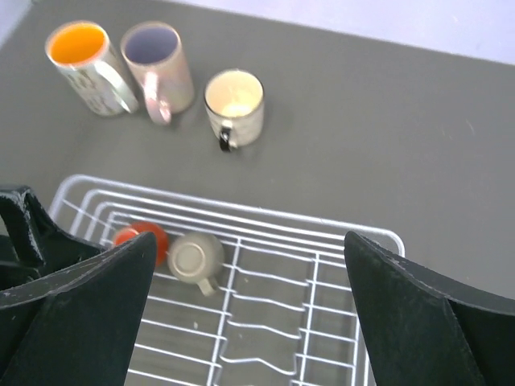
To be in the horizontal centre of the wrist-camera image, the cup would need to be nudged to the right.
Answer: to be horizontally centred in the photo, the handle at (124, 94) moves right.
